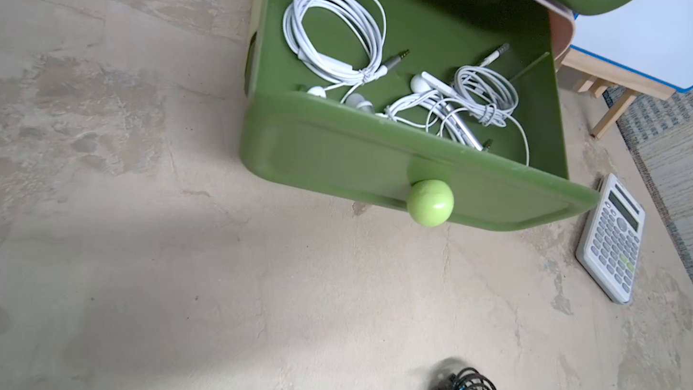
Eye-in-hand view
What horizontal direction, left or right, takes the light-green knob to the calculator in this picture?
Right
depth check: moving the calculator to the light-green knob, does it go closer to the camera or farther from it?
Closer
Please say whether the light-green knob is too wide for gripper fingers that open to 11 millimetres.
Yes
